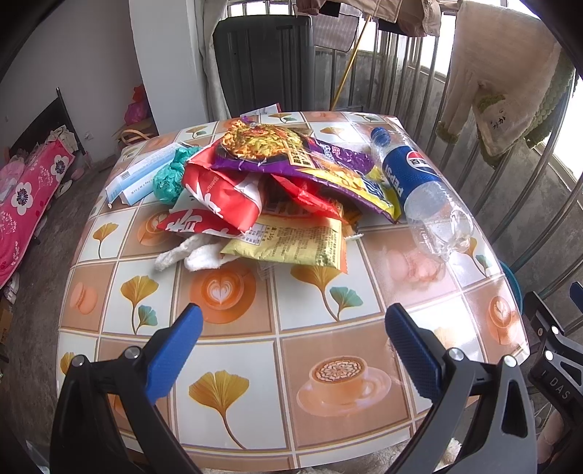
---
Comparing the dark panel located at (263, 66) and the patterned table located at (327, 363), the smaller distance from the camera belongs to the patterned table.
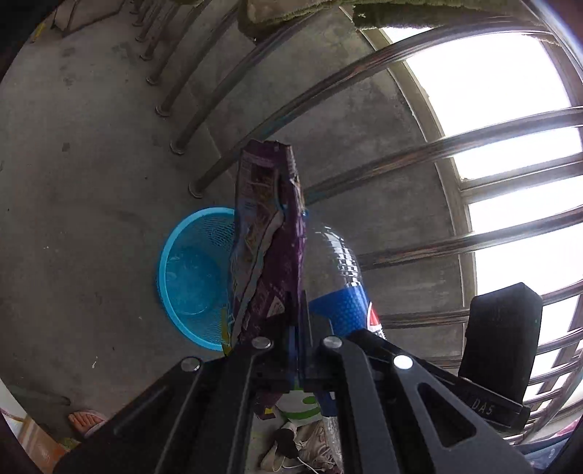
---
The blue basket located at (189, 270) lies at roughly 509 millimetres from the camera.
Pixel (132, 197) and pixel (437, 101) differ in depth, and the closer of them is pixel (437, 101).
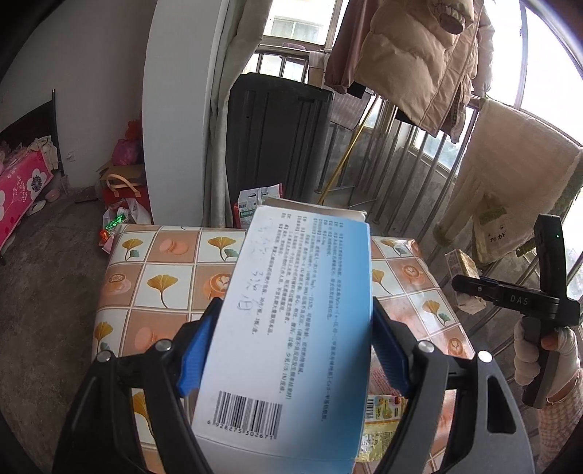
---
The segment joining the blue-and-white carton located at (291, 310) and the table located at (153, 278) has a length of 318 millimetres.
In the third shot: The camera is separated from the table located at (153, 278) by 315 millimetres.
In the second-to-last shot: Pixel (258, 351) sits 73 millimetres from the camera.
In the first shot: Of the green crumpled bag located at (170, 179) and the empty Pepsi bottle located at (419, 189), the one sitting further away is the green crumpled bag.
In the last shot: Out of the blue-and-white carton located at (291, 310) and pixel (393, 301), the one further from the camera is pixel (393, 301).
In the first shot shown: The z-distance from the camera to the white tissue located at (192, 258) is 180 millimetres.
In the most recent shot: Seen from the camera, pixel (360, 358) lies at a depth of 84 millimetres.
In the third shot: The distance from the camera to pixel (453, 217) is 739 millimetres.
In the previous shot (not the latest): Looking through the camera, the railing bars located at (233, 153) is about 425 millimetres away.
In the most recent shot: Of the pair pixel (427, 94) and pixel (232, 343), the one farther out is pixel (427, 94).
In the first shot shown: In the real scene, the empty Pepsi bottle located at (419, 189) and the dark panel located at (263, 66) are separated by 986 millimetres, point to point.
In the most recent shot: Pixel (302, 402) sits 71 millimetres from the camera.
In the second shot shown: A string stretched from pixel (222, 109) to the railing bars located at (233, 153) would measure 261 millimetres.
